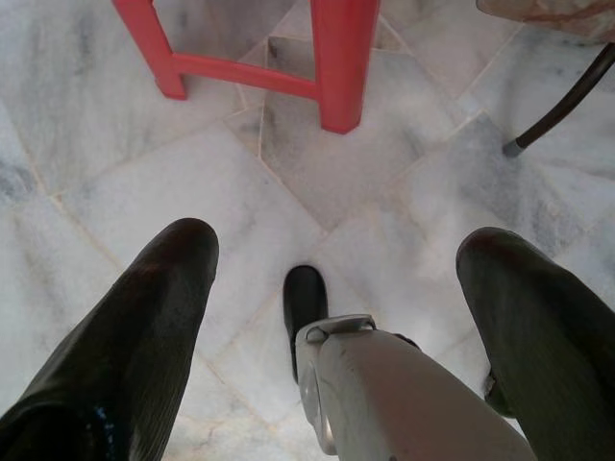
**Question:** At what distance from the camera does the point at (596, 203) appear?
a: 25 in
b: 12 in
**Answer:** a

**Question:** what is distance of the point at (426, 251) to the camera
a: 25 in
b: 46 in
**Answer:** a

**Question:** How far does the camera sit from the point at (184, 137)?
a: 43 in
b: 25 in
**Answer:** b

